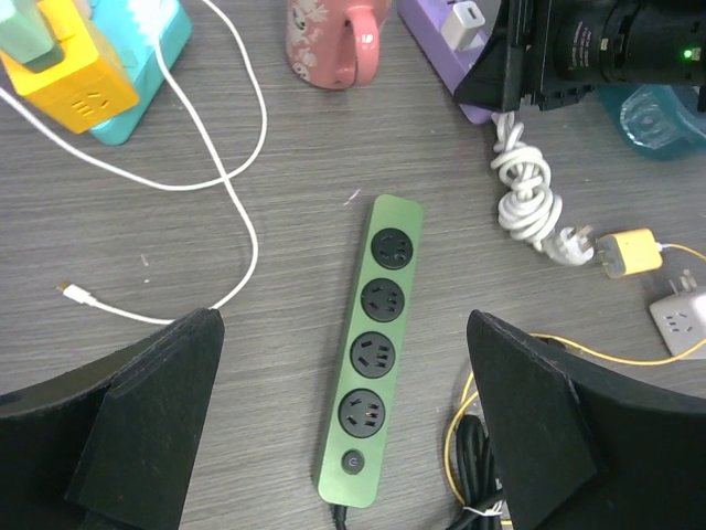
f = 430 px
If this photo were rotated 180 degrees, would the plug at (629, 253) end up to the left or right of the yellow cube socket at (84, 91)?

left

If the robot was trying to centre the plug, did its aim overshoot to the right?

no

Is the yellow cube socket more or less of a hazard to an arm working on the right side of the view than to one on the left?

less

If a banner gradually covered the image from the top down, which of the yellow cube socket or the plug would be hidden first?

the yellow cube socket

After applying np.flipud to the image, which would appear lower, the plug or the yellow cube socket?

the yellow cube socket

